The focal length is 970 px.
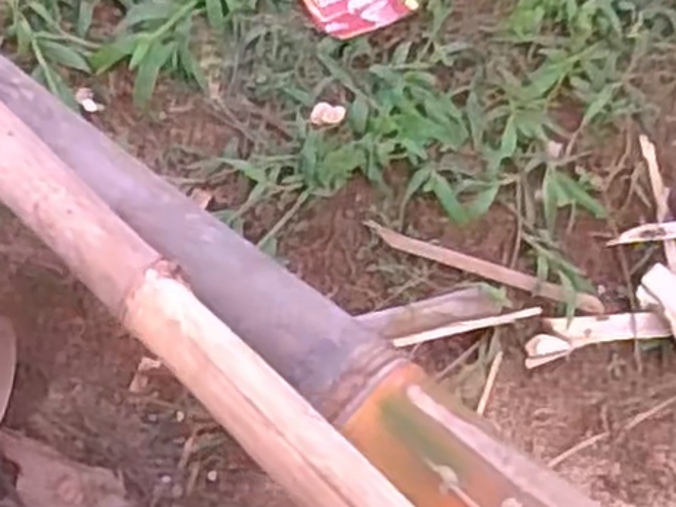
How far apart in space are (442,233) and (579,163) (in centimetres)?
13.8

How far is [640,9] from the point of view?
861 millimetres

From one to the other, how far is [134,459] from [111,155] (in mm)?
211

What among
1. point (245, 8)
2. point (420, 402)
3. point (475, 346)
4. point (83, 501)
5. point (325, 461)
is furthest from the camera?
point (245, 8)

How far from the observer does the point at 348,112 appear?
0.78m

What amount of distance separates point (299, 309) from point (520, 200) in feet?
0.99

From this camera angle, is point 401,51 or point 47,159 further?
point 401,51

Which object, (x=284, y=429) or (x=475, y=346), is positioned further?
(x=475, y=346)

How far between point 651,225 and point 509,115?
0.14 meters

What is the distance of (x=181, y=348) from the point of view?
1.579 feet

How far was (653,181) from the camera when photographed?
800mm

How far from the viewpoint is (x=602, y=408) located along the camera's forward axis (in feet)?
2.36

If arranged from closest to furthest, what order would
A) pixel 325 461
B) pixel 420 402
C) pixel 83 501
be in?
pixel 325 461 → pixel 420 402 → pixel 83 501

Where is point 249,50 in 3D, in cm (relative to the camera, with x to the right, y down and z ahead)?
(-7.4, -16.5, 80.3)

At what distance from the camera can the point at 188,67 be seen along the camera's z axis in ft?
2.59

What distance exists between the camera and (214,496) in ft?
2.10

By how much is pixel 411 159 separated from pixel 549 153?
11.3cm

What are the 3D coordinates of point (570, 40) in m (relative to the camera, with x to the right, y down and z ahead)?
(0.187, -0.173, 0.836)

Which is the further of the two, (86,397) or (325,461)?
(86,397)

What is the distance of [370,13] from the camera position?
2.767 feet

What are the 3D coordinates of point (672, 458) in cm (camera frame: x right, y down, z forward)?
(23.3, 14.5, 70.6)

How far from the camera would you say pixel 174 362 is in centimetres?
48.3

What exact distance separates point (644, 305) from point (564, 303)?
64 mm
